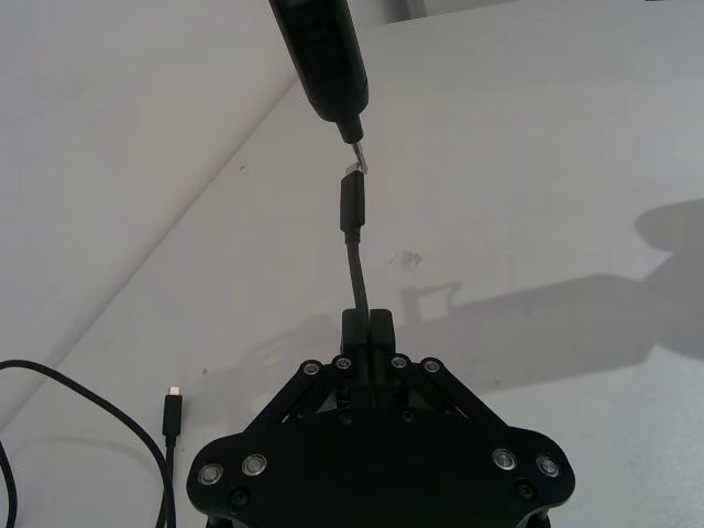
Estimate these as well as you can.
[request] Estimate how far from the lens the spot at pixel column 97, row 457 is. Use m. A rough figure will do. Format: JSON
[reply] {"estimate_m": 0.28}
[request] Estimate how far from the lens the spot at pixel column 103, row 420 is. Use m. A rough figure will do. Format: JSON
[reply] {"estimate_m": 0.30}
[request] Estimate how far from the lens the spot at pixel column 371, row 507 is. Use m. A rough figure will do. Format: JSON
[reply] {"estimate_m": 0.09}
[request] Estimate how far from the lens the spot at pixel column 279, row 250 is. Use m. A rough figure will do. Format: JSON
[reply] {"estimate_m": 0.39}
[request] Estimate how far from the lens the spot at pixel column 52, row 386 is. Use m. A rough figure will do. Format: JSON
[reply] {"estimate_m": 0.34}
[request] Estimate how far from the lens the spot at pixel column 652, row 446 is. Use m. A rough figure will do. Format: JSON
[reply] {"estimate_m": 0.22}
